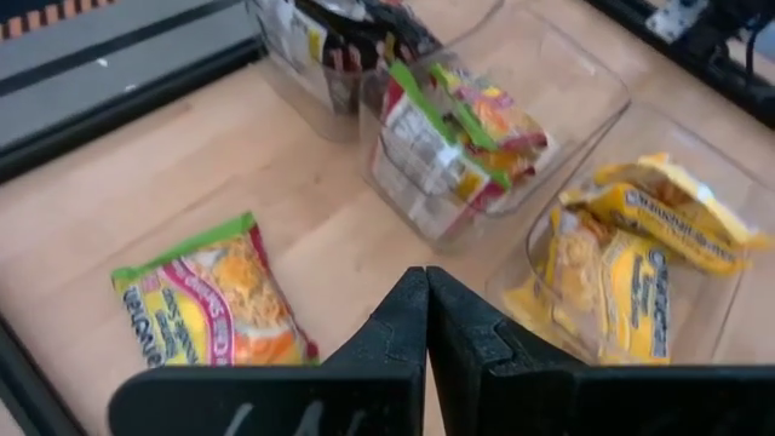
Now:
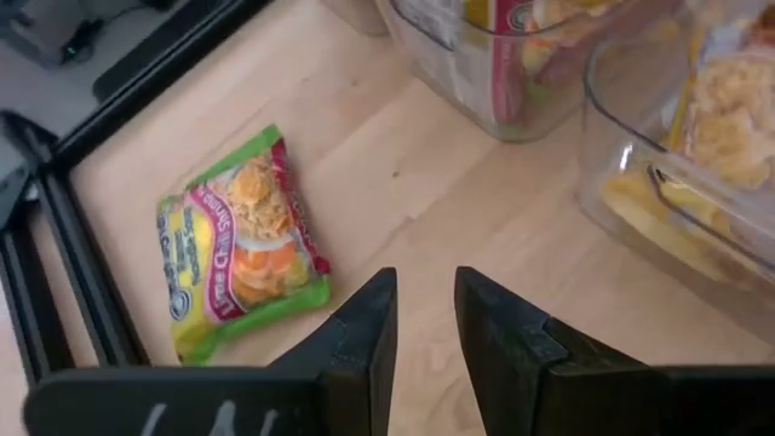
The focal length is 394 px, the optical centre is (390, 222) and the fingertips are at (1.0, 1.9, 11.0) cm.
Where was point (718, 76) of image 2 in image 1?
[570, 244]
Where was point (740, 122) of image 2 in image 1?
[581, 275]
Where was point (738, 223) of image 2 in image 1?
[583, 333]
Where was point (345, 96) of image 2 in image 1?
[308, 191]
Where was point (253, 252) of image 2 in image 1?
[254, 339]
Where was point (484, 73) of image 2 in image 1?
[449, 217]
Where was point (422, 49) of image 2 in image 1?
[392, 179]
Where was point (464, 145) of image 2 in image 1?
[411, 250]
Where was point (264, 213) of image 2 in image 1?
[260, 302]
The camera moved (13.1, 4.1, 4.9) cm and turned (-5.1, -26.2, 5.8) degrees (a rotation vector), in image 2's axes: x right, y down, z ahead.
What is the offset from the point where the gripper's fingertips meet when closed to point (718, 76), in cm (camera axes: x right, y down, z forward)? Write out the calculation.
Same point in image 1: (570, 244)
Lens distortion: small
With the camera's turn undone = (570, 244) rotated by (5.1, 26.2, -5.8) degrees = (873, 172)
Shift in x = 873 - 718 = 155 px
Pixels from centre = 873 - 390 = 483 px
Depth = (focal length * move right - pixels from centre * move ahead) / shift = (394 * 13.1 - 483 * 4.9) / 155 = (5161.4 - 2366.7) / 155 = 2794.7 / 155 = 18.0 cm
Right of the camera ≈ 15.2 cm
Down from the camera ≈ -6.8 cm
From the fingertips = (right, down, depth) - fingertips = (15.2, -6.8, 18.0) - (1.0, 1.9, 11.0) = (14.2, -8.7, 7.0) cm
Would the fingertips close on that exact spot? no
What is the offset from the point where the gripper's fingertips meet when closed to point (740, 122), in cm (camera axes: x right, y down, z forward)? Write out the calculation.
Same point in image 1: (581, 275)
Lens distortion: small
With the camera's turn undone = (581, 275) rotated by (5.1, 26.2, -5.8) degrees = (897, 215)
Shift in x = 897 - 740 = 157 px
Pixels from centre = 897 - 390 = 507 px
Depth = (focal length * move right - pixels from centre * move ahead) / shift = (394 * 13.1 - 507 * 4.9) / 157 = (5161.4 - 2484.3) / 157 = 2677.1 / 157 = 17.1 cm
Right of the camera ≈ 15.4 cm
Down from the camera ≈ -4.4 cm
From the fingertips = (right, down, depth) - fingertips = (15.4, -4.4, 17.1) - (1.0, 1.9, 11.0) = (14.4, -6.3, 6.1) cm
Would the fingertips close on that exact spot? no
